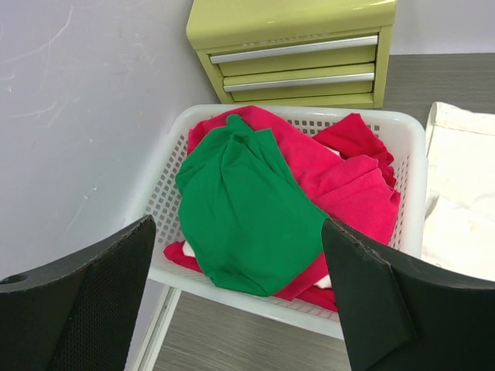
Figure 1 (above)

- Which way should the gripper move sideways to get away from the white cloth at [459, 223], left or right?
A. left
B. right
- A
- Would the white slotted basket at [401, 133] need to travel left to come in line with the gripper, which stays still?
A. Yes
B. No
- A
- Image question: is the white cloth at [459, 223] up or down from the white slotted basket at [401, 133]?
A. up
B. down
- B
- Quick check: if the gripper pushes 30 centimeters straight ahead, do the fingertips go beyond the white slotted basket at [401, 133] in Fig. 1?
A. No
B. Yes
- B
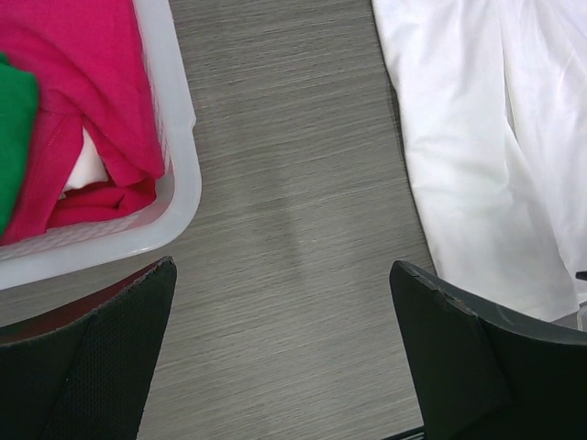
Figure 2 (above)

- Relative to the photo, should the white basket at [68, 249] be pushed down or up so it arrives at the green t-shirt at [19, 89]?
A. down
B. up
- B
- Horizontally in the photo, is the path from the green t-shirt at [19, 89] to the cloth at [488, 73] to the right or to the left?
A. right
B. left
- A
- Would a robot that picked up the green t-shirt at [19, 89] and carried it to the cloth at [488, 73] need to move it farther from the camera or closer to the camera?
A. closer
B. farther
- B
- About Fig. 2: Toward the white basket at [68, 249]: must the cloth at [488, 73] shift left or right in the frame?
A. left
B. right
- A
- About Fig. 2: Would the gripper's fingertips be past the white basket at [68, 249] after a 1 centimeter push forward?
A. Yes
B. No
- B
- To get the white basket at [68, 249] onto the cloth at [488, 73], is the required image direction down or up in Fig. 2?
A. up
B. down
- A
